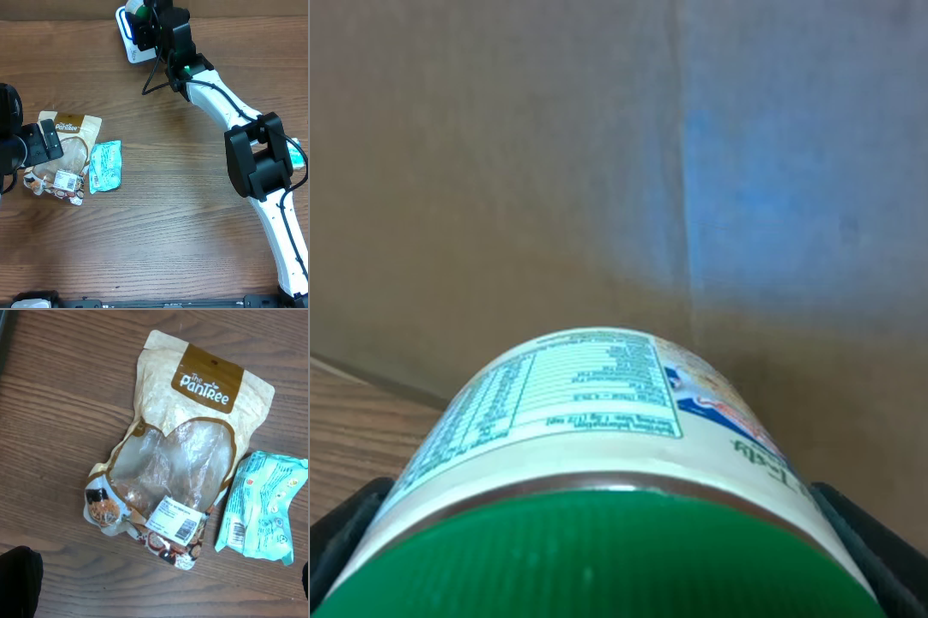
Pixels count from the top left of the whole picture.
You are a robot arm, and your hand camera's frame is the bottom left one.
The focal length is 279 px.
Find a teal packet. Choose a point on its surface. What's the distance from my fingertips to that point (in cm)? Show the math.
Where the fingertips would meet: at (167, 562), depth ≈ 9.5 cm
Teal packet: at (265, 503), depth ≈ 29.1 cm
Forward = object depth - fingertip depth = 29.1 - 9.5 = 19.6 cm
Right of the fingertips ≈ 10.1 cm
Down from the fingertips ≈ 0.6 cm
Total distance = √(forward² + right² + down²) = √(19.6² + 10.1² + 0.6²) = 22.1 cm
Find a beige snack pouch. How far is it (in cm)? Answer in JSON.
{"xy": [186, 448], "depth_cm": 27.9}
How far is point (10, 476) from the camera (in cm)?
29.7
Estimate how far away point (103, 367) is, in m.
0.306
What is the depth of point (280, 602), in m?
0.320
